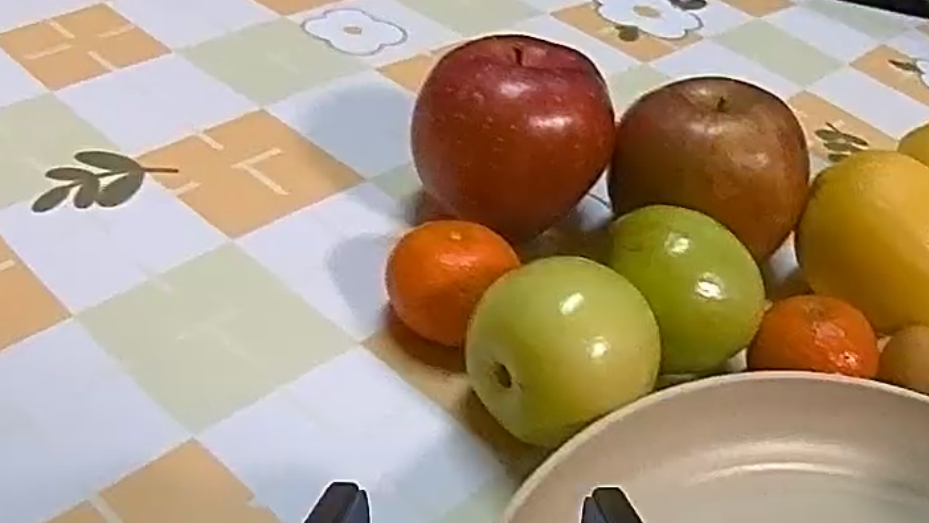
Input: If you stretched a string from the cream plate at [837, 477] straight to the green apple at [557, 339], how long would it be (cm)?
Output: 8.9
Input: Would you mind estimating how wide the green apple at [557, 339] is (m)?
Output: 0.046
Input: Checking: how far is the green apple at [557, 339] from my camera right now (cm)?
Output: 22.8
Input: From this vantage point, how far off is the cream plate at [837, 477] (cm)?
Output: 24.8
